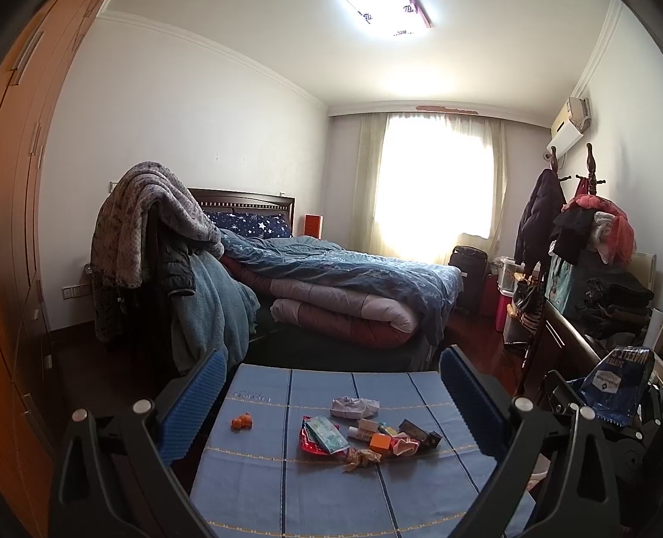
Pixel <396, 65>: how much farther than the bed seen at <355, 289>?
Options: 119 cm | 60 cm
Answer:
119 cm
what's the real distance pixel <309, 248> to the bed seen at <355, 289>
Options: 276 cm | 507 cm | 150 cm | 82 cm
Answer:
150 cm
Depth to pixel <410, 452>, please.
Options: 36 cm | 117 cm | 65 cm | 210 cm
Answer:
36 cm
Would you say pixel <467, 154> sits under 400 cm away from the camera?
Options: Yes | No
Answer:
Yes
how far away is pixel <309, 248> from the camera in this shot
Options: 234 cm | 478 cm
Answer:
234 cm
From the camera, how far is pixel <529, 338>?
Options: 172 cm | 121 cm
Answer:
172 cm
